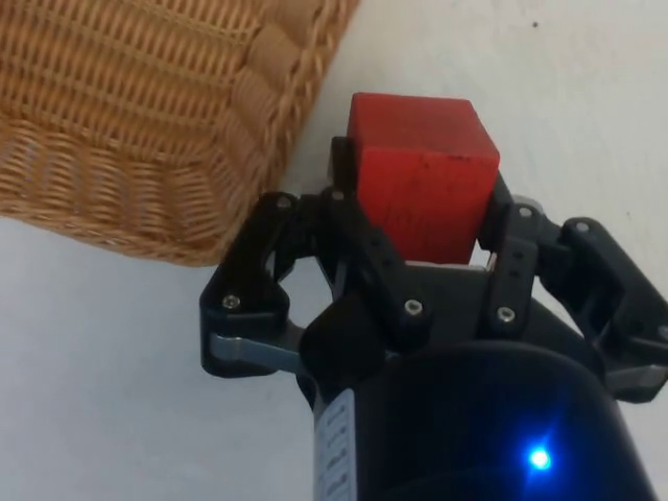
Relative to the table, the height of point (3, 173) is 1.9 in.
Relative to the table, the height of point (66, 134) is 0.6 in.
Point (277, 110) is 2.3 in above the table.
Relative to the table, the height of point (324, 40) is 2.4 in.
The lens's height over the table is 13.8 in.
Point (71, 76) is 0.6 in above the table.
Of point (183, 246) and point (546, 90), point (546, 90) is lower.
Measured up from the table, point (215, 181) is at 1.0 in.
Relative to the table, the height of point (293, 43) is 1.8 in.
